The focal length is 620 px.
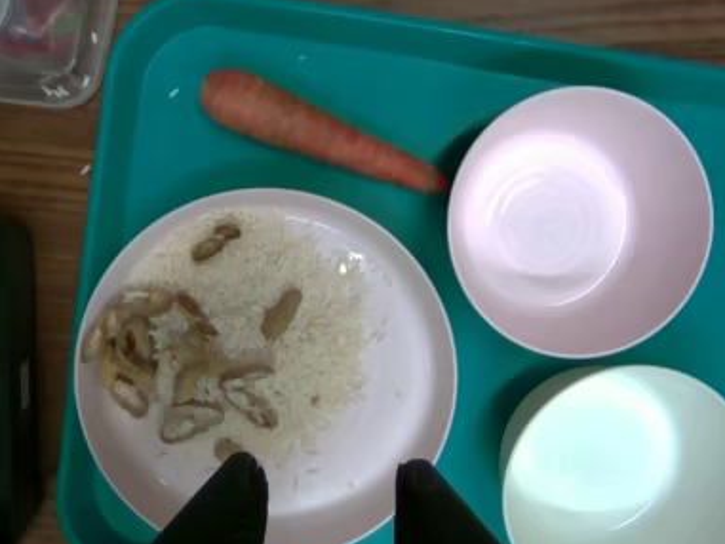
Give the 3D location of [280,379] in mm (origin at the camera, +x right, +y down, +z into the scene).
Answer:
(-41, 53, 304)

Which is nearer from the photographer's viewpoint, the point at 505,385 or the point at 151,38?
the point at 151,38

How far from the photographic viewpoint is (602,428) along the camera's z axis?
0.332m

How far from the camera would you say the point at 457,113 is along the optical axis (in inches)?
12.49

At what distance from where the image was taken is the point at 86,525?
311 millimetres

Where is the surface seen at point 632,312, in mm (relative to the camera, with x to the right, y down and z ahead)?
(127, 19, 298)

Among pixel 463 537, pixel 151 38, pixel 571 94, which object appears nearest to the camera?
pixel 463 537

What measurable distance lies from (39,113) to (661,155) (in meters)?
0.302

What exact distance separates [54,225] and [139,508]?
149 millimetres

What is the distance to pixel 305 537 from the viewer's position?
1.034 feet

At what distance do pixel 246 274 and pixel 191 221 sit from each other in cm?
3.8

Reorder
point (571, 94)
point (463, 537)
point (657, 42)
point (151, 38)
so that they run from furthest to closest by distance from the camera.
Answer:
point (657, 42) > point (151, 38) > point (571, 94) > point (463, 537)

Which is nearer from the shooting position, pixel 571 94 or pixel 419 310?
pixel 571 94

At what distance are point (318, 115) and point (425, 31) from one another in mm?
67

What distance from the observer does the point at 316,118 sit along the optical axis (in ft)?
0.946

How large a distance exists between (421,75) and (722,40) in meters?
0.159

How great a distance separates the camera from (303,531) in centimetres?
31.7

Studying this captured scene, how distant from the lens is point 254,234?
0.305m

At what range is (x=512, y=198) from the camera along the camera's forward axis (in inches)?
12.43

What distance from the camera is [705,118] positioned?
32.6 centimetres

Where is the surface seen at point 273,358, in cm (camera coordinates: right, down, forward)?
(-4.4, 4.2, 30.2)

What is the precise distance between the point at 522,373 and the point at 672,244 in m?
0.097

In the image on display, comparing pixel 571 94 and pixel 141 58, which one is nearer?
pixel 571 94
